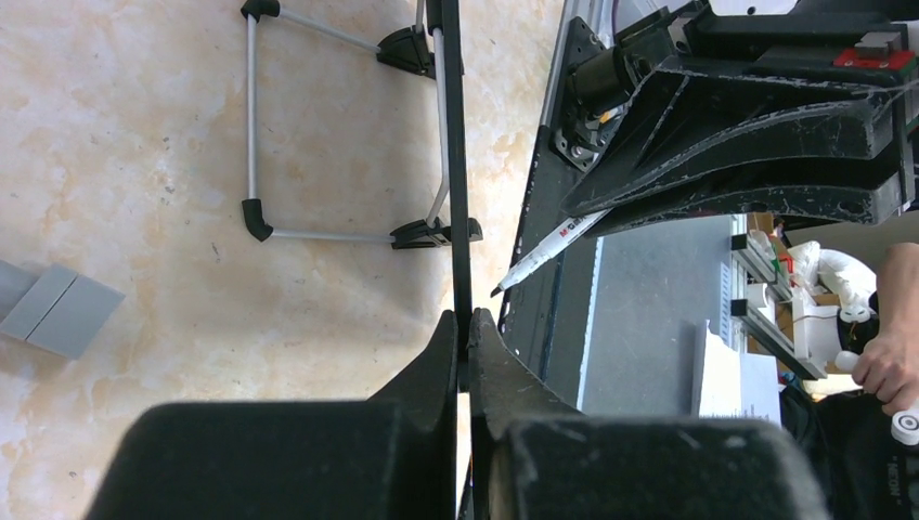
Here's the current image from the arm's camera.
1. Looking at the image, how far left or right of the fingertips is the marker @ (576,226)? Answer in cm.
5.2 cm right
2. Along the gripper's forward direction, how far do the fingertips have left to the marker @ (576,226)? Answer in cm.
Roughly 7.6 cm
